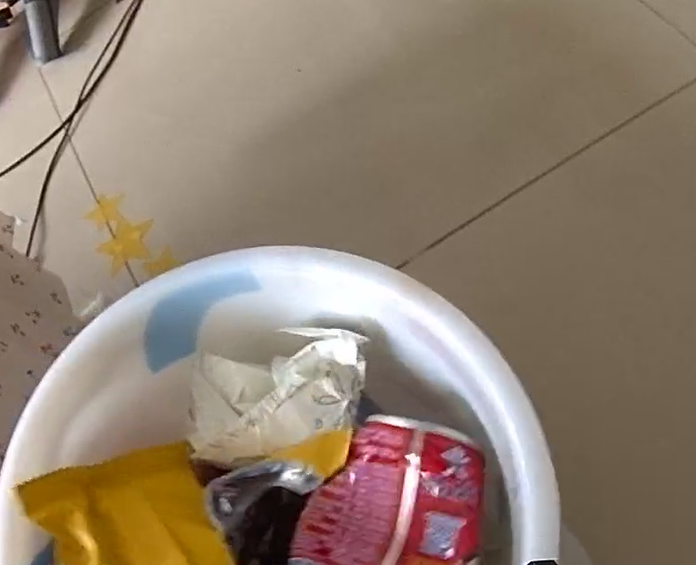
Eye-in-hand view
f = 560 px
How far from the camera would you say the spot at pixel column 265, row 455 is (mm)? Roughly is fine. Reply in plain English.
Close to 239 mm.

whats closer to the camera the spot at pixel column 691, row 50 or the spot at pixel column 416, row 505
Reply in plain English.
The spot at pixel column 416, row 505.

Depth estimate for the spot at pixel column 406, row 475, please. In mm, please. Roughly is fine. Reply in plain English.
The depth is 216 mm.

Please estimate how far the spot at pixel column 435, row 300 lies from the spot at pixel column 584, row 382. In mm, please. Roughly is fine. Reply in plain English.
About 320 mm apart.

